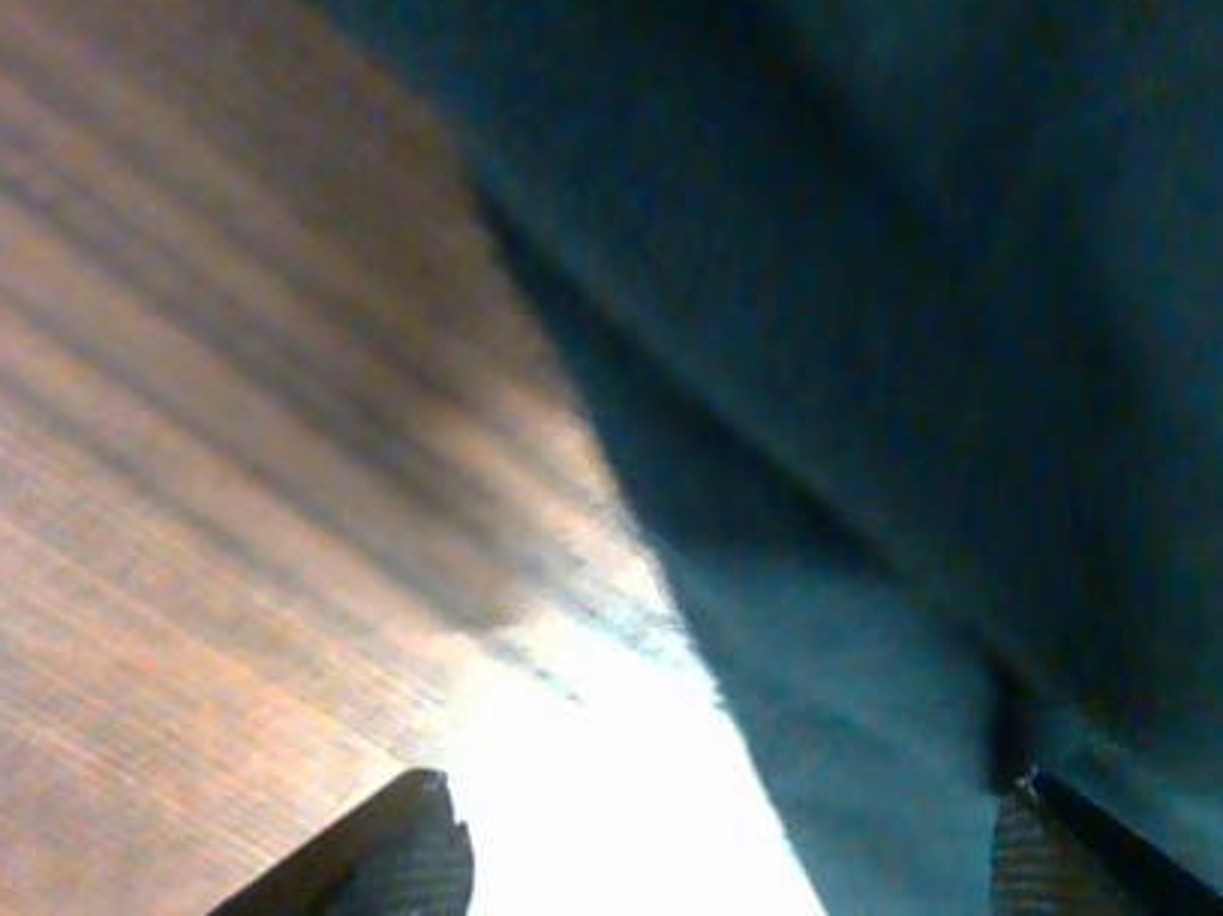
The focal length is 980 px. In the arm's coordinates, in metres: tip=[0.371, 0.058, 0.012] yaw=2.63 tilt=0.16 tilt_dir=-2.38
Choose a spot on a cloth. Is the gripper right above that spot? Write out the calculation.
Cloth: at (1104, 265)
Where the gripper would land: (715, 708)
Error right in the picture ≈ 0.041 m
Error up in the picture ≈ 0.052 m
Picture right, in the arm's axes = (cos(yaw), sin(yaw)) = (cos(2.63), sin(2.63)) = (-0.872, 0.490)
Picture up, in the arm's axes = (-sin(yaw), cos(yaw)) = (-0.490, -0.872)
Move = error right × picture right + error up × picture up = 0.041 × (-0.872, 0.490) + 0.052 × (-0.490, -0.872) = (-0.061, -0.025) m
Goal = tip + move = (0.371, 0.058) + (-0.061, -0.025) = (0.310, 0.033) m
Distance to move = √((-0.061)² + (-0.025)²) = 0.066 m
Lined up (within 0.02 m)? 0.066 ≥ 0.02, so no
